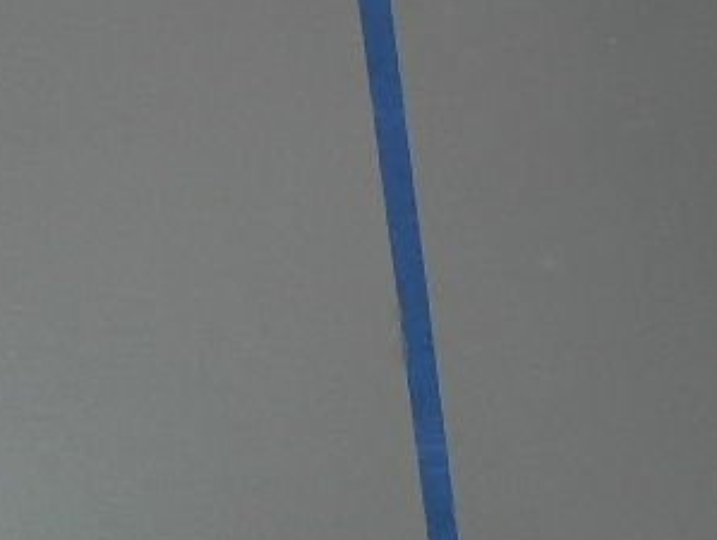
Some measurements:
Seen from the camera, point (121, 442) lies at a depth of 36.5 cm.
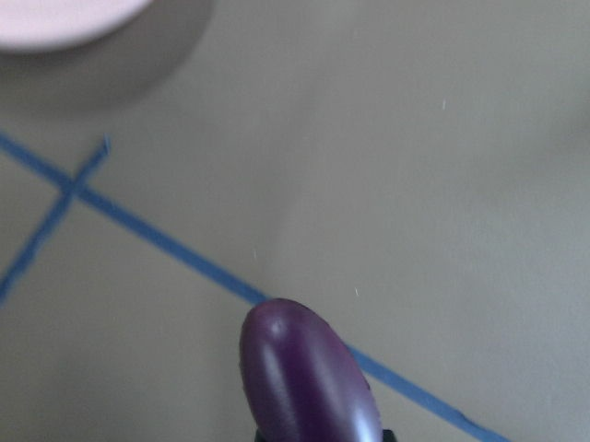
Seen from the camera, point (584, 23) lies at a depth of 35.4 cm.
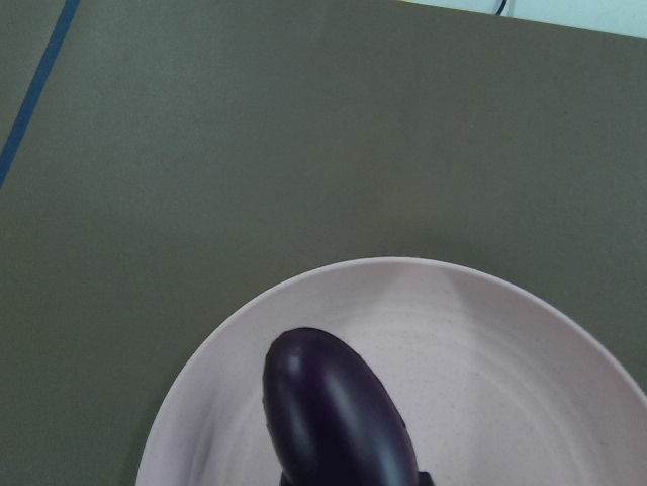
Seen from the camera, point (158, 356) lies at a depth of 25.2 cm.
